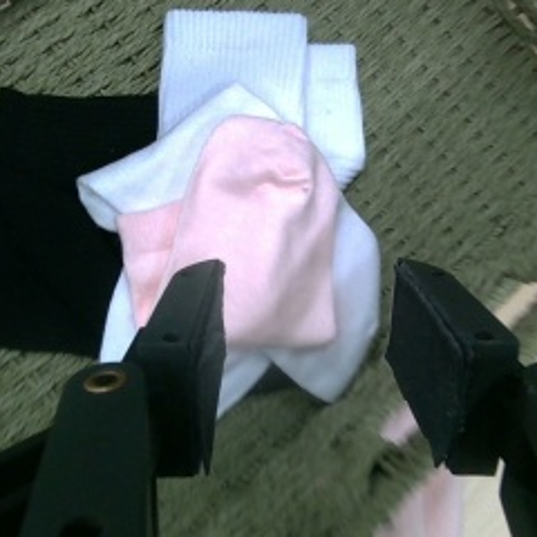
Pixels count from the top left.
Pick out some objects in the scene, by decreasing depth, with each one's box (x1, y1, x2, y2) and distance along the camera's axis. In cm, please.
white sock: [304, 45, 365, 188], 24.8 cm
white sock: [159, 9, 307, 136], 23.4 cm
white sock: [101, 199, 380, 416], 21.3 cm
white sock: [78, 85, 277, 230], 20.7 cm
pink sock: [116, 116, 340, 347], 19.8 cm

